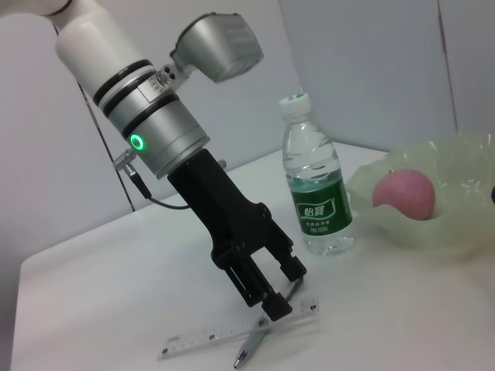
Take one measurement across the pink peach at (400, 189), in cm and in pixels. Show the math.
Physical span ≈ 6.2 cm
Edges: (379, 182), (434, 201)
Span in the image = √((434 - 379)² + (201 - 182)²) = 58 px
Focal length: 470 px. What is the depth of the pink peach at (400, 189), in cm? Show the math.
Depth = focal length × physical span / span in the image = 470 × 6.2 / 58 = 50.2 cm
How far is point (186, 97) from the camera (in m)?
0.884
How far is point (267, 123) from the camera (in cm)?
96.5
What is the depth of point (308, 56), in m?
0.898
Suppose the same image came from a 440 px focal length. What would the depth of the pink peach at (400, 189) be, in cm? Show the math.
Depth = focal length × physical span / span in the image = 440 × 6.2 / 58 = 47.0 cm
